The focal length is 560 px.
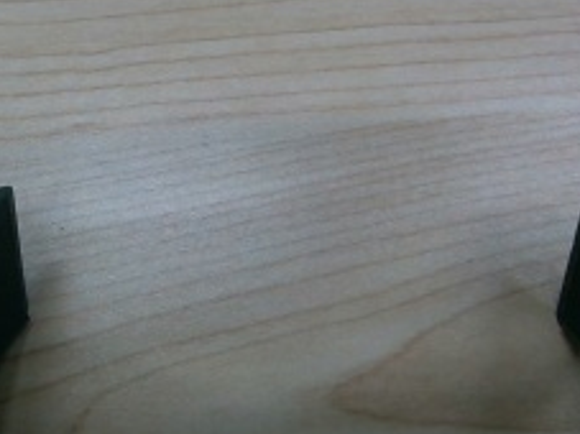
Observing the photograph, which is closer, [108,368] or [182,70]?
[108,368]

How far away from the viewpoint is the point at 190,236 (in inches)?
4.02

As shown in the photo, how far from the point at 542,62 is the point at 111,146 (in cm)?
9.4

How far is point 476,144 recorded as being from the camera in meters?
0.115

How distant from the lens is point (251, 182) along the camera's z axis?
107mm

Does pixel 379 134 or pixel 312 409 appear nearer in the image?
pixel 312 409

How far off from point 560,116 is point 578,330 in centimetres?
4.7

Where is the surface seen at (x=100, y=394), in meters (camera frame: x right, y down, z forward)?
(-0.031, 0.029, 0.090)

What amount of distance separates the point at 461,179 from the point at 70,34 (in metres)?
0.089

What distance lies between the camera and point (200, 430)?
3.54 inches

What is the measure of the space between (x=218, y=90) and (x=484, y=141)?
0.055m

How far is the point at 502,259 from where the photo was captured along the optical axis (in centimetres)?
10.6

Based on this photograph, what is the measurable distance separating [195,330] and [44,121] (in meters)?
0.053

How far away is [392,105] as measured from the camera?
0.117 metres

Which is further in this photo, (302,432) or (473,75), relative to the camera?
(473,75)

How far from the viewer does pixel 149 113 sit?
11.1 centimetres

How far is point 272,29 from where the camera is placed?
0.400ft

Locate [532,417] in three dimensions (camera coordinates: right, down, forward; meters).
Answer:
(0.039, 0.033, 0.095)

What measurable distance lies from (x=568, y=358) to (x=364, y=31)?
0.076 m

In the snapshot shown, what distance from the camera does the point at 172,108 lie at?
0.368 feet

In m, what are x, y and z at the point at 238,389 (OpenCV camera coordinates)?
(-0.009, 0.028, 0.093)
